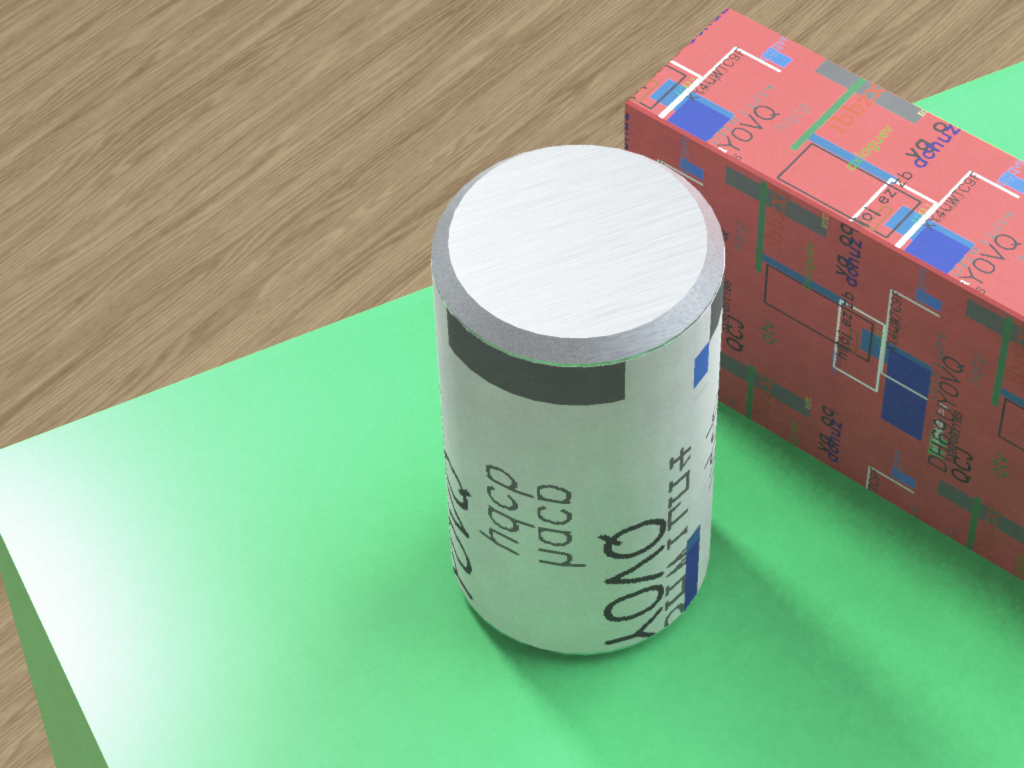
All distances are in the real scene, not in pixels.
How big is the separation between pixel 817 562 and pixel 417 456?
4.31 inches

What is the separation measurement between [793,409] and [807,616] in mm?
57

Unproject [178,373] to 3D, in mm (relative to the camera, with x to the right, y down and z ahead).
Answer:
(-286, -9, 2421)

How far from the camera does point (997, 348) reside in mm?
663

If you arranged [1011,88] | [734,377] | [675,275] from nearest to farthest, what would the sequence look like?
[675,275], [734,377], [1011,88]

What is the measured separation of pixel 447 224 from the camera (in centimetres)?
63.7

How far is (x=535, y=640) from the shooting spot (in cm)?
70.1

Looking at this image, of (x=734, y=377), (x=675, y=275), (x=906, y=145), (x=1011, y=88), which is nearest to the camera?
(x=675, y=275)

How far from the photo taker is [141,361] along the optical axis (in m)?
2.430

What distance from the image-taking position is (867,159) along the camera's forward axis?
68.3 centimetres

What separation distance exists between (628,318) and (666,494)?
62 mm

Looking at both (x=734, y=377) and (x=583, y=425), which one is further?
(x=734, y=377)

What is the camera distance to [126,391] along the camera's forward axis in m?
2.410

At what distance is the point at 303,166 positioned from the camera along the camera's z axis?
257.2cm

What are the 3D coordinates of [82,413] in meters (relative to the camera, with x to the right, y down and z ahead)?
(-0.364, 0.025, 2.396)

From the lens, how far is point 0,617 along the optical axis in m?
2.266

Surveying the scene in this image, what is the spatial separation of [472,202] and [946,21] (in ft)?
6.879

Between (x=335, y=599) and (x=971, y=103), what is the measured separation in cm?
24.9

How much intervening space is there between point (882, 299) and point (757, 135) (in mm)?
51

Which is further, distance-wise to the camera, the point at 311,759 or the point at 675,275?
the point at 311,759

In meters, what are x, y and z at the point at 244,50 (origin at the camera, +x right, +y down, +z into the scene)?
(-0.253, -0.315, 2.668)

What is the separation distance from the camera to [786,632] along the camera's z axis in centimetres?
71.0

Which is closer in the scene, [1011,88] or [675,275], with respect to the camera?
[675,275]
